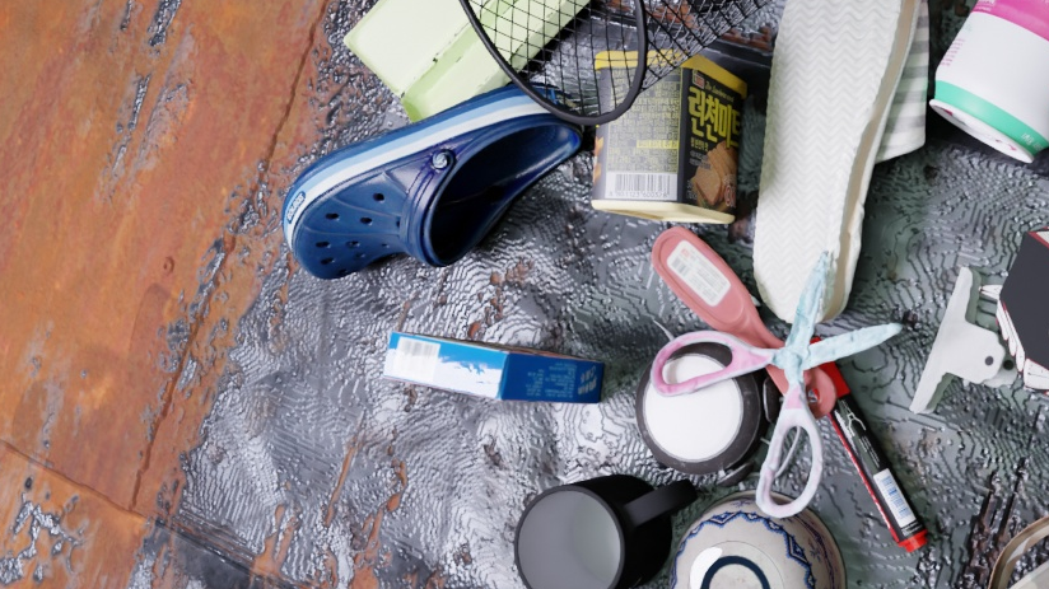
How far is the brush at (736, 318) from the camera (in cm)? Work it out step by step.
Edges: (658, 235), (831, 409)
Real span across the line of sight ≈ 16.6 cm
Span in the image = sqrt((831 - 658)^2 + (409 - 235)^2) = 245 px
Focal length ≈ 1170 px
Depth = focal length * real span / span in the image = 1170 * 16.6 / 245 = 79.3 cm
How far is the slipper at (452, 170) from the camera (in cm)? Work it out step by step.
Edges: (290, 246), (583, 134)
Real span across the line of sight ≈ 23.2 cm
Span in the image = sqrt((583 - 290)^2 + (246 - 134)^2) = 314 px
Depth = focal length * real span / span in the image = 1170 * 23.2 / 314 = 86.4 cm
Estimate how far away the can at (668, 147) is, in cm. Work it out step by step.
Edges: (690, 56), (690, 223)
Real span across the line of sight ≈ 11.3 cm
Span in the image = 223 - 56 = 167 px
Depth = focal length * real span / span in the image = 1170 * 11.3 / 167 = 79.2 cm
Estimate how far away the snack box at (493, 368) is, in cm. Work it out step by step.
Edges: (385, 357), (601, 386)
Real span across the line of sight ≈ 14.8 cm
Span in the image = sqrt((601 - 385)^2 + (386 - 357)^2) = 218 px
Depth = focal length * real span / span in the image = 1170 * 14.8 / 218 = 79.4 cm
